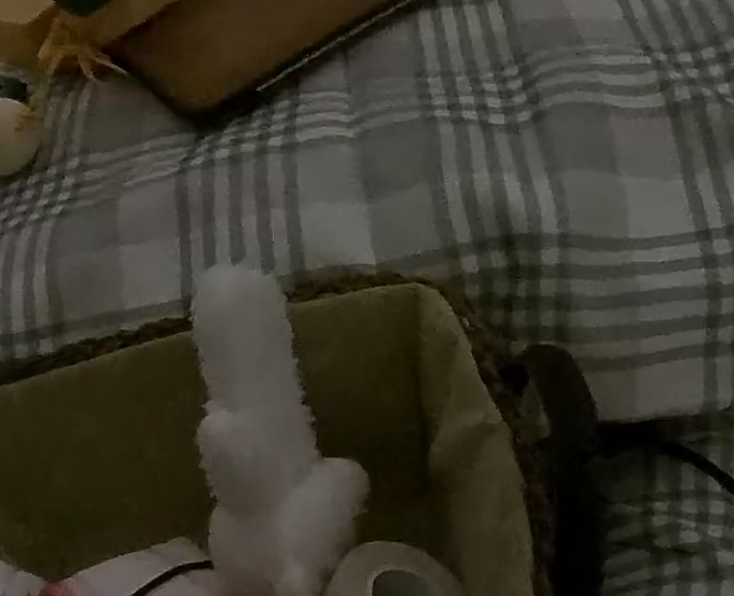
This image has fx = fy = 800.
What's the straight distance from the white plush toy @ x=264, y=458 over to the spot at pixel x=723, y=576? A rough figure will do. Answer in a sentence.
Answer:
My estimate is 16 centimeters.
Where along the depth axis is the basket @ x=506, y=523, counting from the camera? A rough figure will do. Answer in a sentence.
Answer:
The basket @ x=506, y=523 sits about 21 centimeters away.
Note to self: check how much farther the spot at pixel x=271, y=52 is from the camera than the white plush toy @ x=264, y=458. A rough figure will do. Answer in a sentence.
Answer:
The gap is 9 centimeters.
I need to know which of the spot at pixel x=490, y=22 and the spot at pixel x=723, y=576 is farther from the camera. Tell me briefly.
Answer:
Farther: the spot at pixel x=490, y=22
Estimate the true distance between the basket @ x=506, y=523 and the spot at pixel x=490, y=22. A rough figure will do. Tell me briefly.
Answer:
Straight line: 23 centimeters.
Along the viewing direction, how far away is the spot at pixel x=393, y=28? A rough figure will do. Answer in a sentence.
Answer:
I'd say 35 centimeters.
